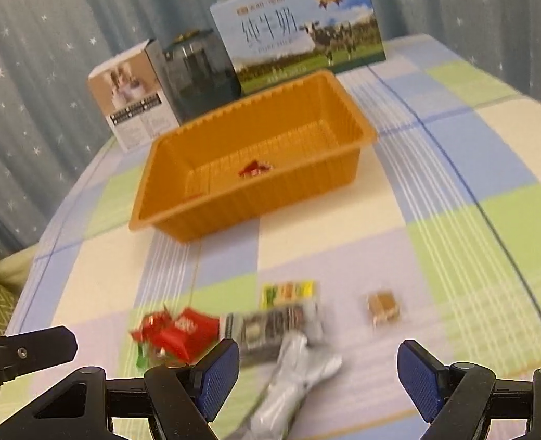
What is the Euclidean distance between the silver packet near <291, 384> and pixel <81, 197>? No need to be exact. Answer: About 61 centimeters
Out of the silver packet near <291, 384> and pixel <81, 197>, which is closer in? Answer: The silver packet near <291, 384>
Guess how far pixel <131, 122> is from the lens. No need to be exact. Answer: About 73 centimeters
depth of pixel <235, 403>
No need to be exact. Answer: About 27 centimeters
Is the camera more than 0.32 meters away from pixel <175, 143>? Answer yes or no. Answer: Yes
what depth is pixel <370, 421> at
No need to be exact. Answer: About 22 centimeters
